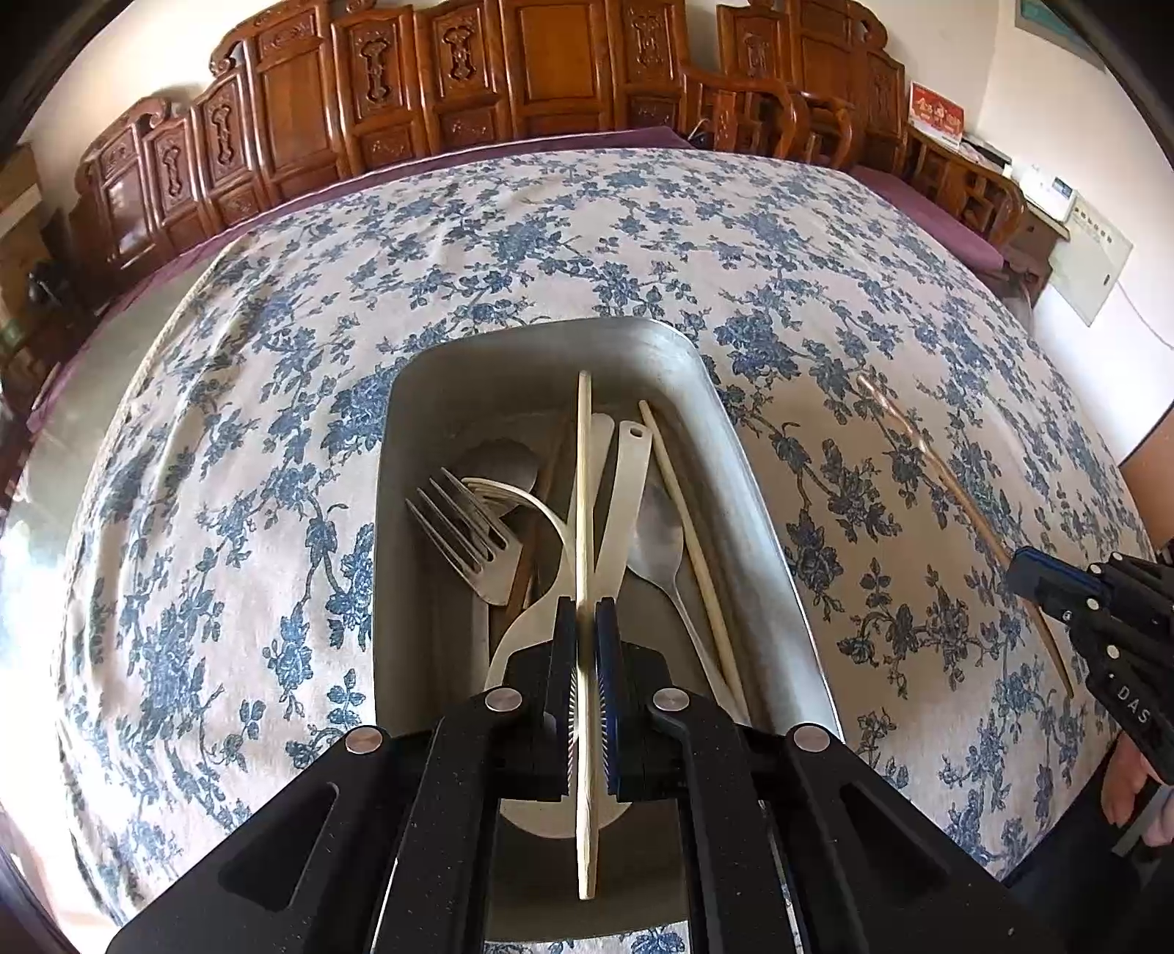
For a two-finger grasp, how wide is the metal fork at (483, 548), in m?
0.026 m.
Along the viewing direction, how far away is the metal fork at (483, 548), in m?
0.172 m.
Looking at this photo, what's the depth of the pale chopstick at (706, 588), in m?
0.171 m.
